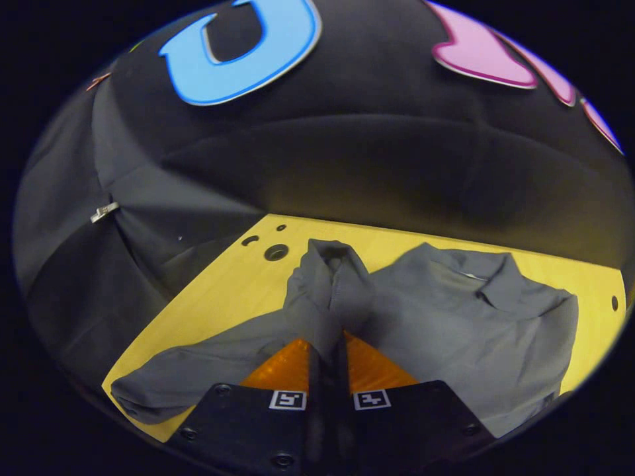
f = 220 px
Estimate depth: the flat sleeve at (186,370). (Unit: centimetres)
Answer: 17.6
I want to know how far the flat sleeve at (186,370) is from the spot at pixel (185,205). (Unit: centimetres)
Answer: 46.7
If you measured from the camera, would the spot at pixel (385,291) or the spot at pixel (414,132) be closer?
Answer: spot at pixel (414,132)
